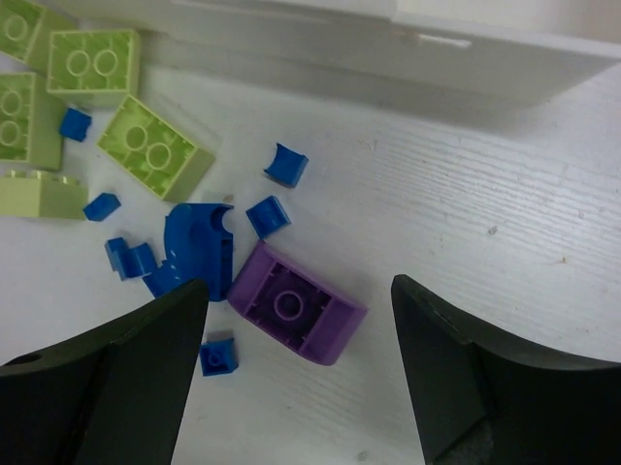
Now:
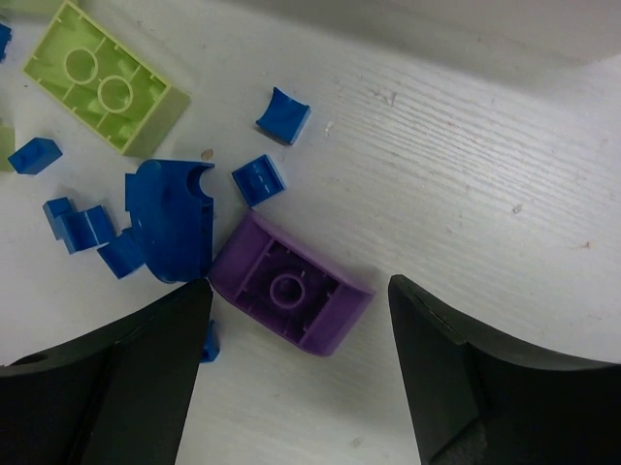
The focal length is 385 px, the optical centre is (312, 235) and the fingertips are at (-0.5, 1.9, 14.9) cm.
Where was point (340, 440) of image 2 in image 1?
[347, 452]
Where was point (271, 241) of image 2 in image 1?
[274, 263]
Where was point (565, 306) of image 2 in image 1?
[550, 319]
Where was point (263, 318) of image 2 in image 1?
[269, 329]
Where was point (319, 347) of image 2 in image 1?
[318, 354]
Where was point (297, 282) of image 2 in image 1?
[296, 297]
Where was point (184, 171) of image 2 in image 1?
[208, 211]
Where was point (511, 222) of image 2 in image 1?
[489, 242]
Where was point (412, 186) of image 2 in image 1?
[396, 215]
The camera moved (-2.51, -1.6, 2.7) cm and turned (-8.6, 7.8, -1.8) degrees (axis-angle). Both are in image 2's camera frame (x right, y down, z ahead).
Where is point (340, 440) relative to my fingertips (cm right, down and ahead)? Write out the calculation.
In image 1: (347, 452)
Lens distortion: small
Without the rotation = (347, 452) rotated by (8.6, -7.8, 1.8) degrees = (288, 381)
Disparity in y = 381 - 440 = -59 px
Pixels from centre = 381 - 235 = 146 px
Depth = (focal length * move down - pixels from centre * move ahead) / disparity = (385 * (-1.6) - 146 * 2.7) / (-59) = (-616 - 394.2) / (-59) = -1010.2 / (-59) = 17.1 cm
Right of the camera = (x - centre x) * depth / focal length = (340 - 312) * 17.1 / 385 = 1.2 cm
Down from the camera = (y - centre y) * depth / focal length = (440 - 235) * 17.1 / 385 = 9.1 cm
Offset = (right, down, depth) - fingertips = (1.2, 9.1, 17.1) - (-0.5, 1.9, 14.9) = (1.7, 7.2, 2.2) cm
Between the fingers? no
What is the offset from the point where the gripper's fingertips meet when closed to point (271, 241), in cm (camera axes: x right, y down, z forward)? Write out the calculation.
In image 1: (274, 263)
Lens distortion: small
Without the rotation = (274, 263) rotated by (8.6, -7.8, 1.8) degrees = (220, 203)
Disparity in x = 220 - 271 = -51 px
Pixels from centre = 220 - 312 = -92 px
Depth = (focal length * move right - pixels from centre * move ahead) / disparity = (385 * (-2.51) - (-92) * 2.7) / (-51) = (-966.35 - (-248.4)) / (-51) = -717.95 / (-51) = 14.1 cm
Right of the camera = (x - centre x) * depth / focal length = (271 - 312) * 14.1 / 385 = -1.5 cm
Down from the camera = (y - centre y) * depth / focal length = (241 - 235) * 14.1 / 385 = 0.2 cm
Offset = (right, down, depth) - fingertips = (-1.5, 0.2, 14.1) - (-0.5, 1.9, 14.9) = (-1.0, -1.7, -0.8) cm
Between the fingers? maybe
